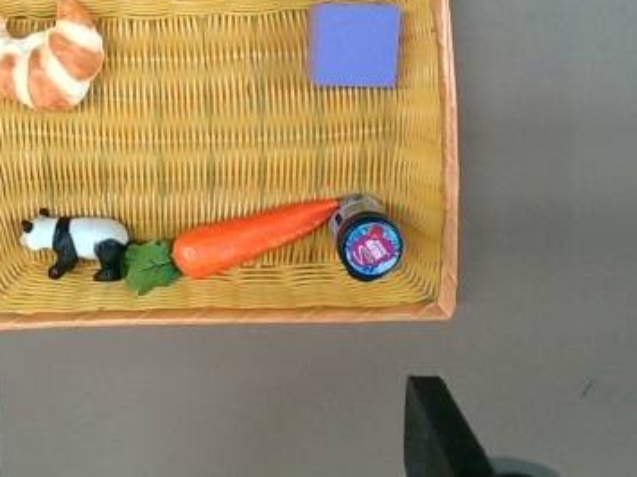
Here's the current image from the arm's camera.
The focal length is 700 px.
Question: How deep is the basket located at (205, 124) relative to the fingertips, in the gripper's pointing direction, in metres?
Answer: Roughly 0.430 m ahead of the tips.

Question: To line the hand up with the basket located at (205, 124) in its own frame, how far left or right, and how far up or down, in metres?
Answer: Shift 0.023 m to the left and 0.050 m up.

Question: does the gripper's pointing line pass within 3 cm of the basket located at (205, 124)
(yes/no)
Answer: No.

